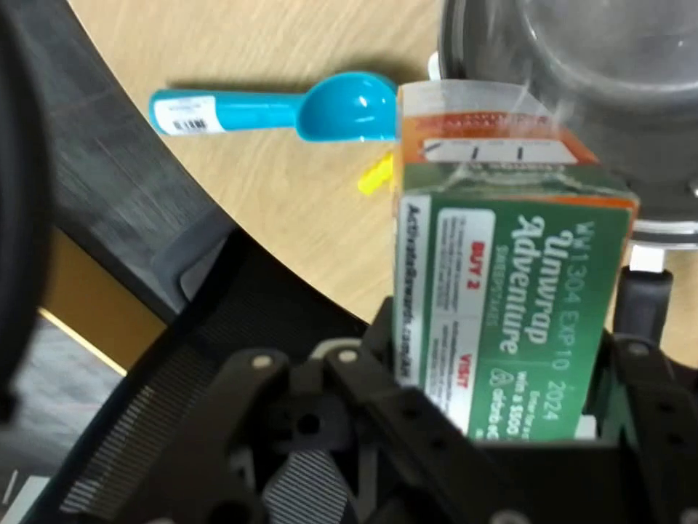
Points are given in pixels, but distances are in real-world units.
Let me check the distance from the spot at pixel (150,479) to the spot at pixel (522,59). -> Estimated: 26.3 centimeters.
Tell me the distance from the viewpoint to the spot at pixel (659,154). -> It's 26.2 centimeters away.
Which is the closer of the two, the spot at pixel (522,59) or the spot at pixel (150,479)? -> The spot at pixel (150,479) sits closer.
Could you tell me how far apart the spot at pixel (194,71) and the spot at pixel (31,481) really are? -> About 401.2 centimeters apart.
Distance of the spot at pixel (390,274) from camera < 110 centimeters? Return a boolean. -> True
